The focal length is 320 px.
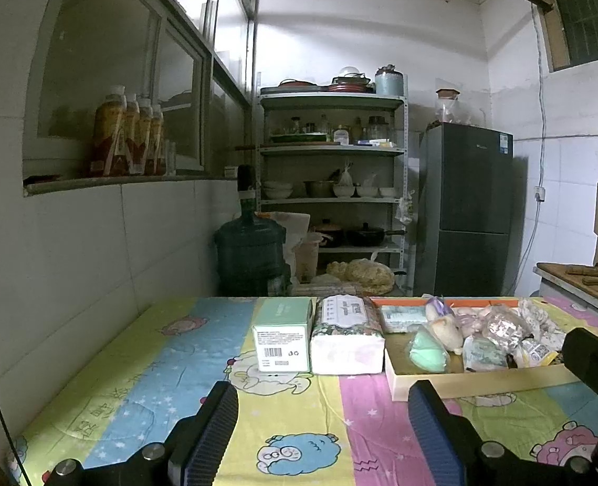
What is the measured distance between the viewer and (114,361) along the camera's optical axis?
39.7cm

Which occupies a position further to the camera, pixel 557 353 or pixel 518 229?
pixel 518 229

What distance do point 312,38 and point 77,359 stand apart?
8.785ft

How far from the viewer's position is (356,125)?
7.682ft

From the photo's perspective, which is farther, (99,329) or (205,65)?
(205,65)

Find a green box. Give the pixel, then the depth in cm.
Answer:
(283, 335), 35.8 cm

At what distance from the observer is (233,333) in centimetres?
48.3

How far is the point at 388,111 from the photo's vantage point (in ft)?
7.44

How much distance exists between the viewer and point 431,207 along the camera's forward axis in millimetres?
2077

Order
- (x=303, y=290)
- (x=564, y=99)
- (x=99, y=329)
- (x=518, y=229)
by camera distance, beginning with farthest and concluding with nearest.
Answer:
(x=518, y=229) > (x=564, y=99) > (x=303, y=290) > (x=99, y=329)

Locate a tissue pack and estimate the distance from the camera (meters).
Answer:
[348, 337], 0.345 meters

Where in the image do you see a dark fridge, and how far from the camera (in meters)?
(465, 208), 1.915 meters

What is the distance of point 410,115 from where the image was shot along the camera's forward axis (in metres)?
2.33

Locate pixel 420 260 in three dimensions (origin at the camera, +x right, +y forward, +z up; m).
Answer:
(0.899, 2.269, -0.111)

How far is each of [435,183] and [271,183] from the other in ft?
3.58

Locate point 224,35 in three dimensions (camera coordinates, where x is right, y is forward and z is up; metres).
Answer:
(-0.487, 1.708, 1.338)

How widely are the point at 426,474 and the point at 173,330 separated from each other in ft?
1.45

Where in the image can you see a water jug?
[250,255]

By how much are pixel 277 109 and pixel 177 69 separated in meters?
1.38

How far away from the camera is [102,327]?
462 mm

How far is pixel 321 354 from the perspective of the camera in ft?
1.15
